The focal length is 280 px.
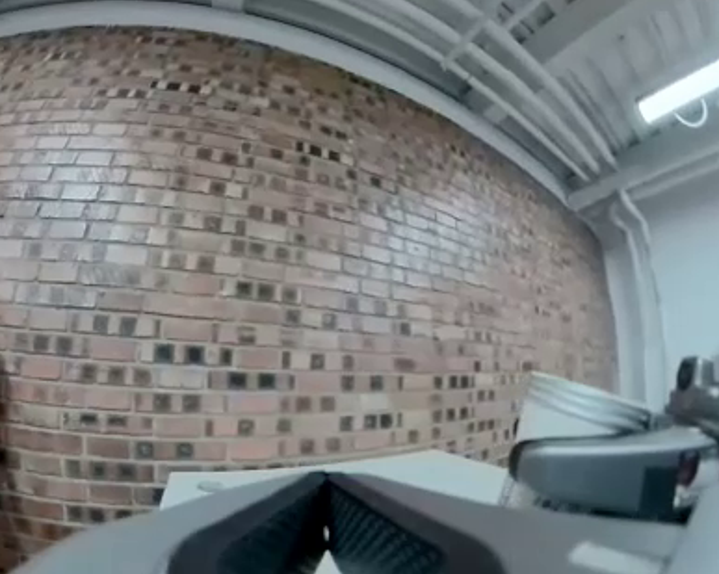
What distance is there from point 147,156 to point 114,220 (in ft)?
0.689

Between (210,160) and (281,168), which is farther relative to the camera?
(281,168)

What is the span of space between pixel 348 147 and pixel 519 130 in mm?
1594

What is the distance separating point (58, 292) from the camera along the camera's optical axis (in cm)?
42.7

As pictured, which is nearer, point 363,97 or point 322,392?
point 322,392

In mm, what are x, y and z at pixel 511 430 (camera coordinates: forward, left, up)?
(1028, -657, -568)

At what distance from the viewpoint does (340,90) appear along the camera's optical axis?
1.054 m

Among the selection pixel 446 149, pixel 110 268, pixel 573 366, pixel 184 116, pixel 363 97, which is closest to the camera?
pixel 110 268

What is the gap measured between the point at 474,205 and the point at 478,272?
33.2cm

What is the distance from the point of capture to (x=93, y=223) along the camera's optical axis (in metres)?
0.507

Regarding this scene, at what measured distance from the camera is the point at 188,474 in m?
0.440

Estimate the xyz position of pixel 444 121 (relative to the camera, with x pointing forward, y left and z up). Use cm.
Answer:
(136.7, -44.7, 84.6)

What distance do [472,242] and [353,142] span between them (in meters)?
0.612

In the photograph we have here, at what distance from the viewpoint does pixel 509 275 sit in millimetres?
1258

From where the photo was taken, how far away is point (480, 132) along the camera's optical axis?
1530 mm

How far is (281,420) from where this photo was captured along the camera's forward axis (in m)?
0.609

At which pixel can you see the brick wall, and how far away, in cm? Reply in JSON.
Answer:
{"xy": [262, 234], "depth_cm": 72.1}

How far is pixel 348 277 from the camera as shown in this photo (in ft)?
2.676
